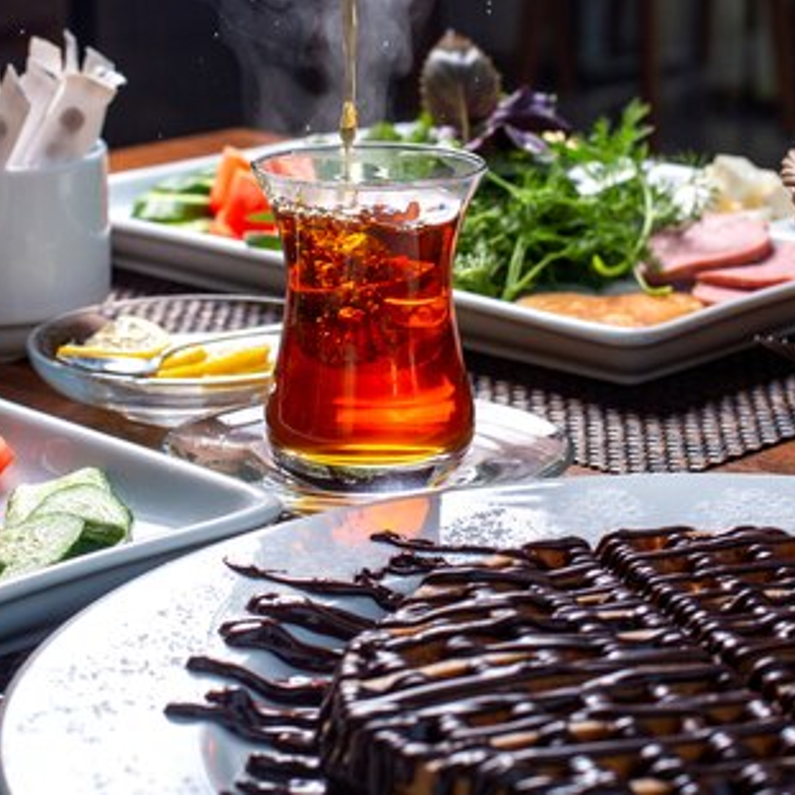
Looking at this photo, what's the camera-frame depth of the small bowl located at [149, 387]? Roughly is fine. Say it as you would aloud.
one hundred centimetres
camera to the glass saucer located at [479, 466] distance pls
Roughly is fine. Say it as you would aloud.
ninety-five centimetres
